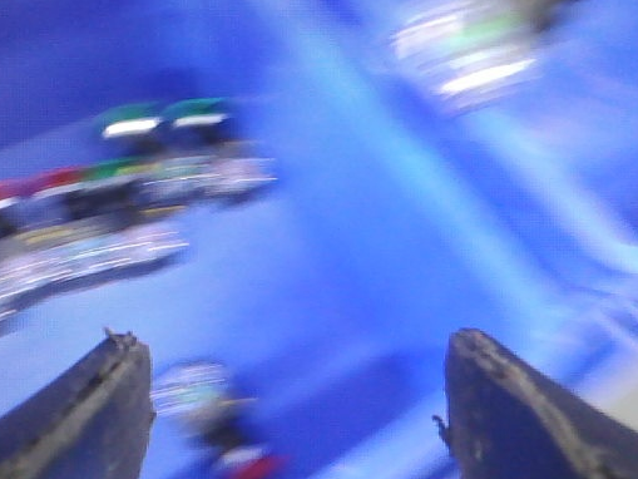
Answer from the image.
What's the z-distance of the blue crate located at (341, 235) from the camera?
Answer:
I'd say 0.395 m.
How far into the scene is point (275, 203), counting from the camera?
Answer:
About 0.447 m from the camera.
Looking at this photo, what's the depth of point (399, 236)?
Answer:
Around 0.333 m.
